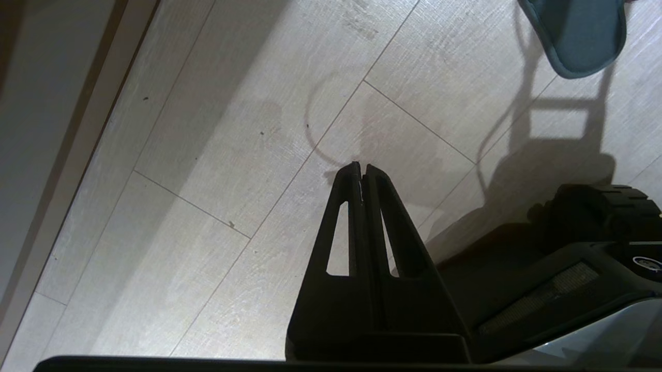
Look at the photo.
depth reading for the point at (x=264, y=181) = 0.466 m
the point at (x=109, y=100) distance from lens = 0.410 m
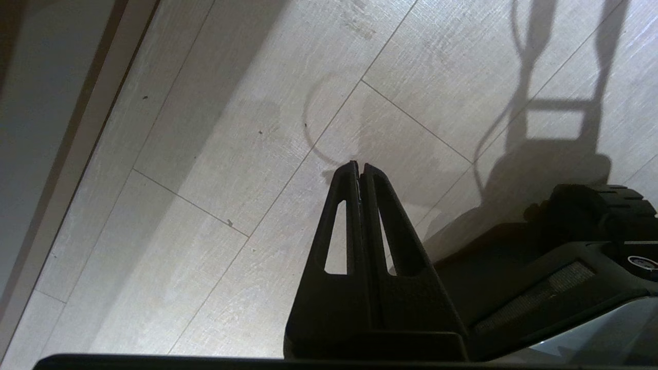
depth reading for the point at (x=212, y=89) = 0.421 m
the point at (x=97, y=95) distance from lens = 0.390 m
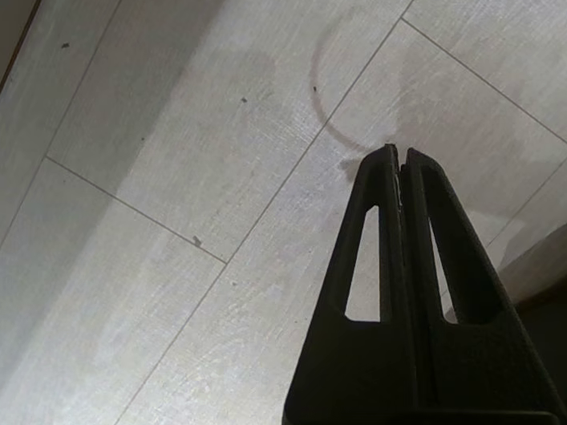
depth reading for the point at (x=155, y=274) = 0.534 m
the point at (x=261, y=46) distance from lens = 0.424 m
